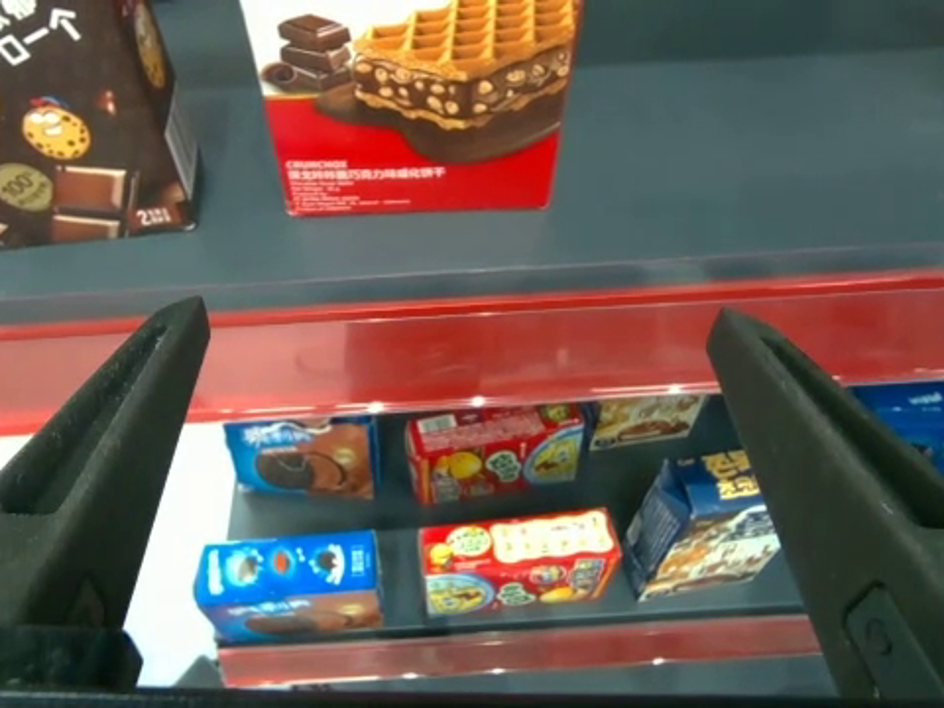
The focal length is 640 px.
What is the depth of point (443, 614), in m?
0.483
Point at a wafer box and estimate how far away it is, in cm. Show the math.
Pixel: (413, 85)
Endpoints: (266, 108), (563, 108)
Size in pixels = 563 − 266 = 297 px
Physical size ≈ 8.8 cm
Depth = focal length × physical size ÷ size in pixels = 640 × 8.8 ÷ 297 = 19.0 cm
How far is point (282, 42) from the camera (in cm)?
17.0
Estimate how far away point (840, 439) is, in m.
0.092
